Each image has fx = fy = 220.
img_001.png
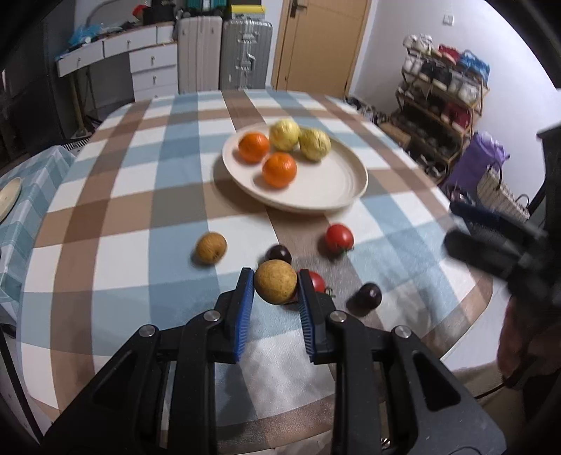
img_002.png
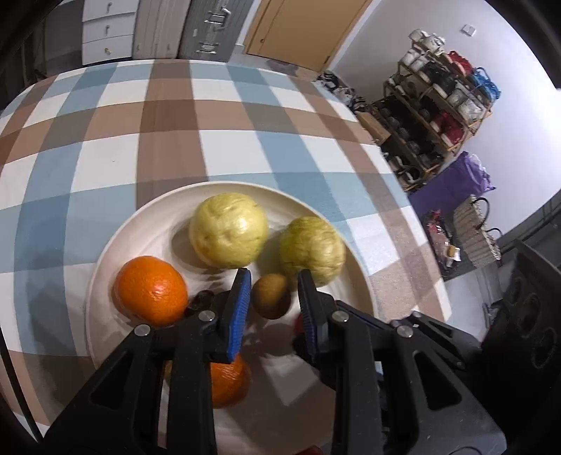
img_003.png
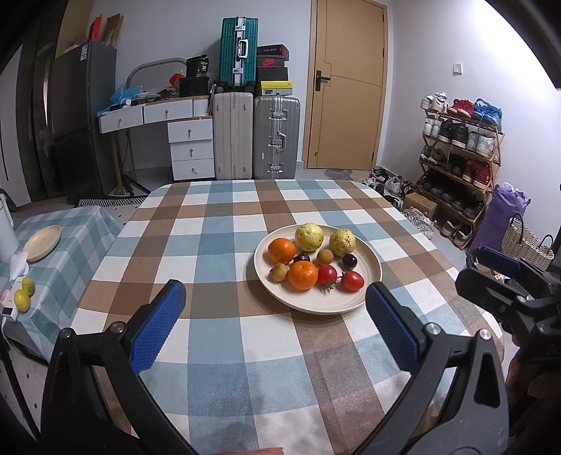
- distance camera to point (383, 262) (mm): 354
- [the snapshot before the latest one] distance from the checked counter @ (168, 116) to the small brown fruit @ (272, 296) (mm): 213
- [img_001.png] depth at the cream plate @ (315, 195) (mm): 266
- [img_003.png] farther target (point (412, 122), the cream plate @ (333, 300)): point (412, 122)
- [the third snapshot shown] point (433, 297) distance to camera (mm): 273
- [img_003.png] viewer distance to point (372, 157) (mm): 2436
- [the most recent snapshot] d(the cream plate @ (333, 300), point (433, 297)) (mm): 189
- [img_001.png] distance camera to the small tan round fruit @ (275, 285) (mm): 110
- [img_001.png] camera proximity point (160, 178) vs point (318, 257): point (318, 257)
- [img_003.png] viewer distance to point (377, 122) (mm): 2193
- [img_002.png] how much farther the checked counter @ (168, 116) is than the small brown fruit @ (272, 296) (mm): 86
